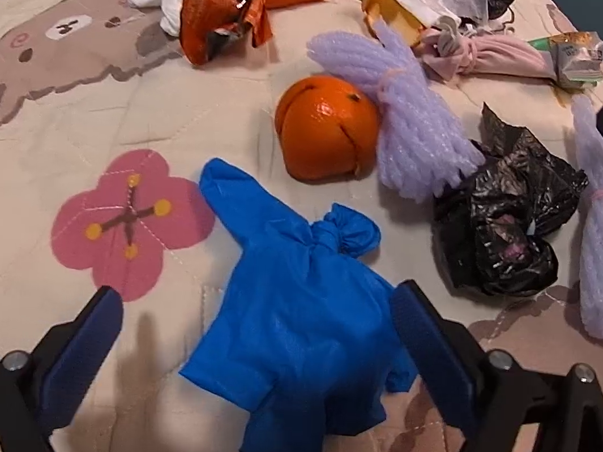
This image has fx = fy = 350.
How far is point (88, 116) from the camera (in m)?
0.204
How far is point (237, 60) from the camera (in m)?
0.223
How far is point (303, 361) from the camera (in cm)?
10.3
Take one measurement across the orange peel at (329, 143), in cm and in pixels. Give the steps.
Physical size ≈ 5.4 cm
Edge pixels: (320, 75), (335, 181)
Size in the image = √((335 - 320)² + (181 - 75)²) = 107 px
